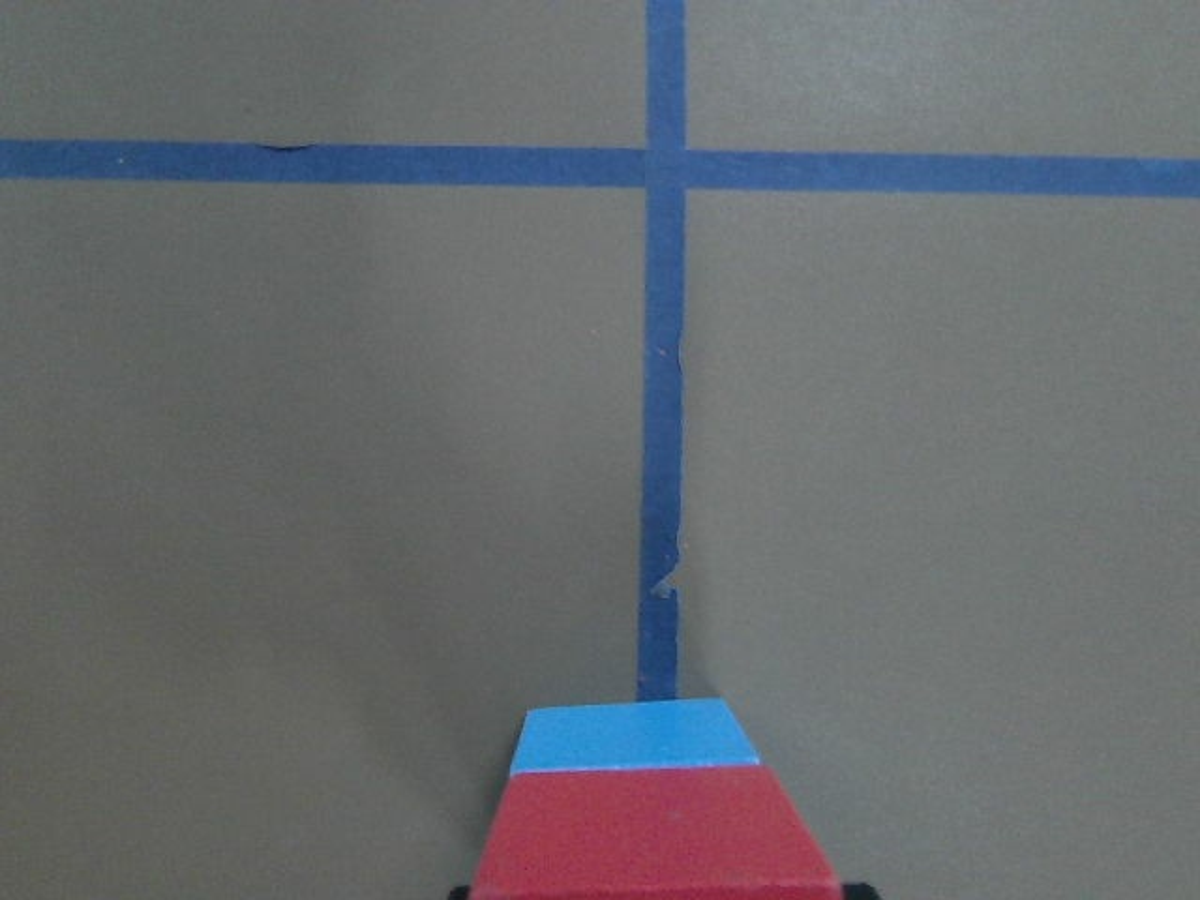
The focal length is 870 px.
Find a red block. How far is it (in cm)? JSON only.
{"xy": [719, 833], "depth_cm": 13.5}
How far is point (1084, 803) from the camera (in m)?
0.21
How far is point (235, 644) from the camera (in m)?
0.21
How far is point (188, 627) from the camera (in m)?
0.21
